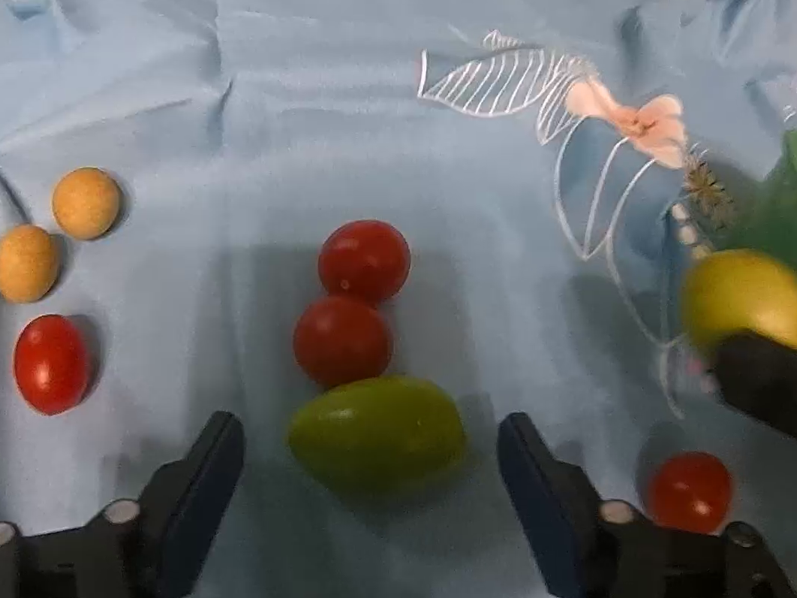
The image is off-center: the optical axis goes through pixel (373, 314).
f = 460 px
What would the coordinates of the green mango be in the camera's reference frame (x right, y down, z forward), in inches?
(-0.1, 1.2, 4.1)
